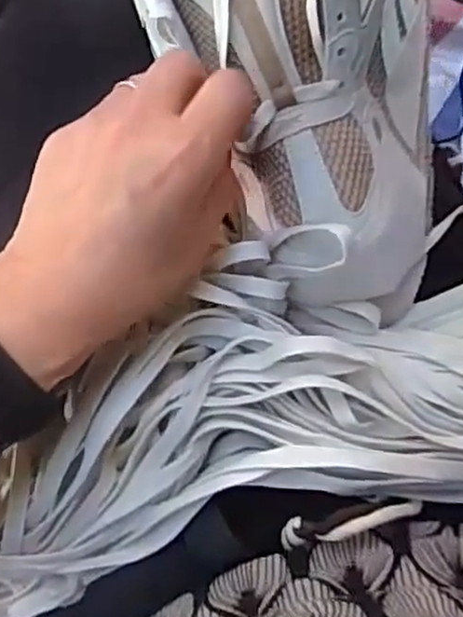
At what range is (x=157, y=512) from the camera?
0.32 meters

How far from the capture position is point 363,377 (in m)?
0.31

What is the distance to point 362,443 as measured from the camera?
0.31 m

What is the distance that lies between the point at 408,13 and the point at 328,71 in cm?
6.1

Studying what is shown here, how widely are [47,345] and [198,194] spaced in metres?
0.08

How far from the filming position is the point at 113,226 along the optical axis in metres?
0.25

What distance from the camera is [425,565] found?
293 mm

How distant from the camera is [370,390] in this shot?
12.36 inches

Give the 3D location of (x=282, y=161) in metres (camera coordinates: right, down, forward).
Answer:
(0.023, -0.068, 0.308)

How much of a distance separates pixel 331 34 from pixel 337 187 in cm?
7.0

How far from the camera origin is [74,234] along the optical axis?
25.4cm

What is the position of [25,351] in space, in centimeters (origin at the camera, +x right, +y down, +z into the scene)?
(-7.4, 1.3, 25.0)

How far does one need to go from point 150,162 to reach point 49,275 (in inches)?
2.21

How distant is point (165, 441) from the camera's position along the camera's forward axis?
1.013 ft

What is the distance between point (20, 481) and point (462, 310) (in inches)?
8.50

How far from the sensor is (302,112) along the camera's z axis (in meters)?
0.30

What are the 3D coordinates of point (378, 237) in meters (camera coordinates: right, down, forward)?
(0.065, -0.034, 0.306)
